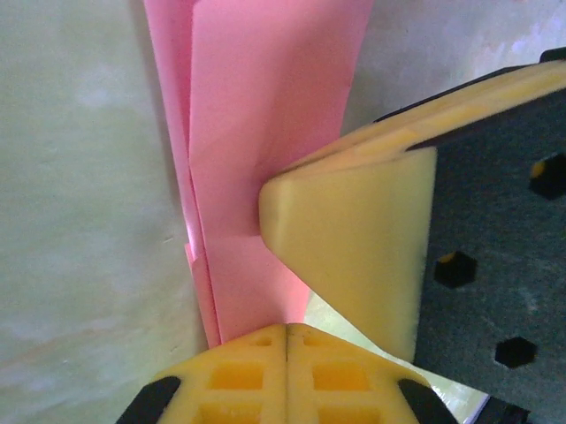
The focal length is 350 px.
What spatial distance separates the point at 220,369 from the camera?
70 mm

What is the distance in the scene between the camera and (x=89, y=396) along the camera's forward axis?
0.209 ft

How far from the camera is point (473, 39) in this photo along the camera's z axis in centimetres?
13.1

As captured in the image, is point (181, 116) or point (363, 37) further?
point (363, 37)

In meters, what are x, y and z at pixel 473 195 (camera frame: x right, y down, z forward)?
(0.025, -0.002, 0.045)

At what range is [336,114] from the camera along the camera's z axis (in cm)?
9.0

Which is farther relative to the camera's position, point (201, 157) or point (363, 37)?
point (363, 37)

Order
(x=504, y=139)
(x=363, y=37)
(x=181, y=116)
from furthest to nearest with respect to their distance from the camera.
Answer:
1. (x=363, y=37)
2. (x=181, y=116)
3. (x=504, y=139)

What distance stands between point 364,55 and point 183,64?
0.05 metres

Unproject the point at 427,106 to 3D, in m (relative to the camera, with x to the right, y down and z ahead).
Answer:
(0.031, -0.022, 0.073)

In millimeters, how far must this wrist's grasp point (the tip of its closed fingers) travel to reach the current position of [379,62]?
77

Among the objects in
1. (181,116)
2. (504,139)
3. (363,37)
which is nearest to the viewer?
(504,139)

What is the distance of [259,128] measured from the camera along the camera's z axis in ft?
0.24

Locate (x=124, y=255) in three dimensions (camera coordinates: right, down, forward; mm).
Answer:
(-29, 8, 62)

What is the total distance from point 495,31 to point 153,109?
14.9cm

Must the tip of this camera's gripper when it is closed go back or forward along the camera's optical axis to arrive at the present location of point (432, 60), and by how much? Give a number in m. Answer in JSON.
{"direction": "forward", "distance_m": 0.020}

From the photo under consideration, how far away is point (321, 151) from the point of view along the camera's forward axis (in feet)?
0.27

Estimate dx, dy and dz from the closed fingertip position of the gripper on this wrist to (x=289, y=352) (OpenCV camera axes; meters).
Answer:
(0.000, 0.000, -0.021)

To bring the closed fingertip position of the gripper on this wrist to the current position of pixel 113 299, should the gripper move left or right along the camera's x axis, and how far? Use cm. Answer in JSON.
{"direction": "left", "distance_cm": 3.2}

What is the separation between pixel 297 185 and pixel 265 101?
2.2 cm

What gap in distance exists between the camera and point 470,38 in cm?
13.0

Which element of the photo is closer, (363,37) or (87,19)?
(87,19)

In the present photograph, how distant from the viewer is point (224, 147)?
0.07m

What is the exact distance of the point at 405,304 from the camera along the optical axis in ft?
0.18

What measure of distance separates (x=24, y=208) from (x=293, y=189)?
0.142 feet

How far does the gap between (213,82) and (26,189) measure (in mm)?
35
